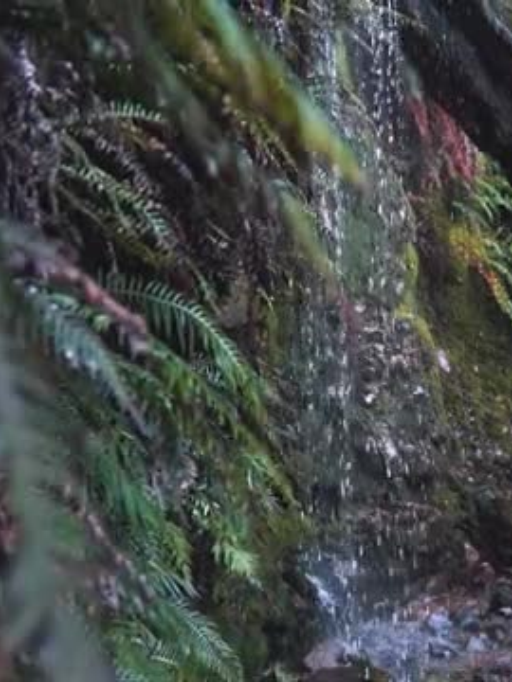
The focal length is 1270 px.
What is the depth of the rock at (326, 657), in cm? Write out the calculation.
Edge pixels: (303, 659), (344, 652)
Real span: about 10.8 cm
Span in the image = sqrt((344 - 303)^2 + (659 - 652)^2) = 42 px
Depth = focal length * real span / span in the image = 1270 * 10.8 / 42 = 326.6 cm
